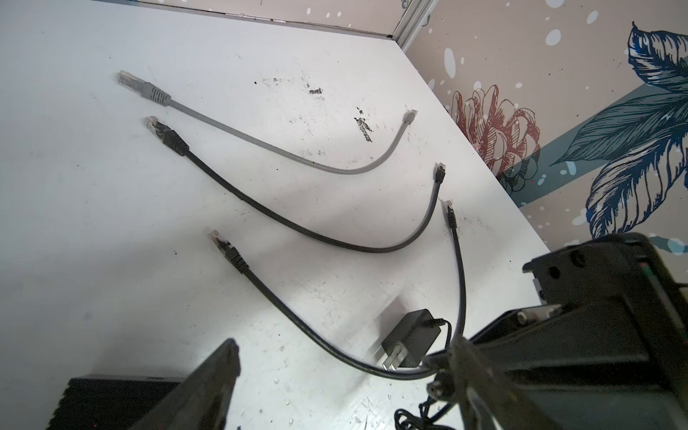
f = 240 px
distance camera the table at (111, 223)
192 mm.

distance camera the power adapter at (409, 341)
228 mm.

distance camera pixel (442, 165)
436 mm.

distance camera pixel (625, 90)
407 mm.

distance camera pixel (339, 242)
273 mm.

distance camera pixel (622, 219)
457 mm.

